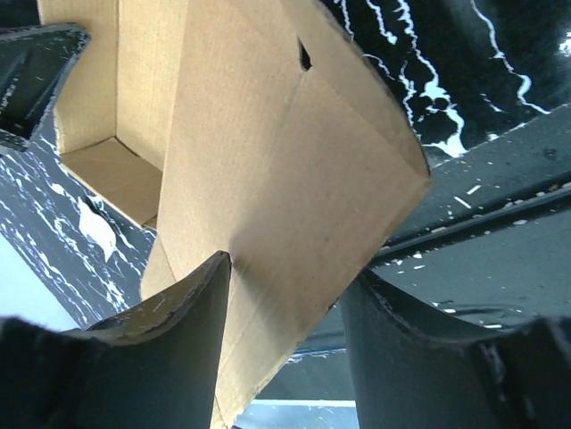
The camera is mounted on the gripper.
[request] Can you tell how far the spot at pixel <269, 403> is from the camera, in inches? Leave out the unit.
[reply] 15.8
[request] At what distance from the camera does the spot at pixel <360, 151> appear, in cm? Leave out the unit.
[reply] 10.2
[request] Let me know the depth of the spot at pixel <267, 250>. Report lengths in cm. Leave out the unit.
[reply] 14.2
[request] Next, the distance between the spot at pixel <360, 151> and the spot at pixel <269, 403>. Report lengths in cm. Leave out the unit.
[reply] 38.1
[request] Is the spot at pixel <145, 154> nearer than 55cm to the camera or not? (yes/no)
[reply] Yes
